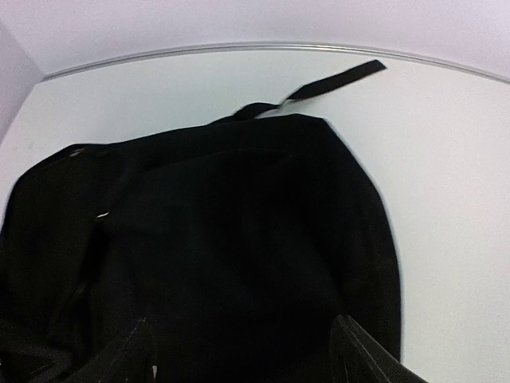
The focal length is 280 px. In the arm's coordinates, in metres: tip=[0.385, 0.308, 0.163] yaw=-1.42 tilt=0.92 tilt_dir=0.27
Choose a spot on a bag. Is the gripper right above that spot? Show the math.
Bag: pixel (223, 239)
Spot straight below the gripper: (274, 322)
Error right in the image ~ -0.039 m
Error up in the image ~ 0.067 m
Image right, in the arm's axes = (cos(yaw), sin(yaw)) = (cos(-1.42), sin(-1.42)) = (0.150, -0.989)
Image up, in the arm's axes = (-sin(yaw), cos(yaw)) = (0.989, 0.150)
Move = error right * image right + error up * image up = -0.039 * (0.150, -0.989) + 0.067 * (0.989, 0.150) = (0.060, 0.049) m
New position = tip + move = (0.385, 0.308) + (0.060, 0.049) = (0.445, 0.357) m
Length of the move = sqrt(0.060**2 + 0.049**2) = 0.077 m
Lined up (within 0.02 m)? 0.077 >= 0.02, so no
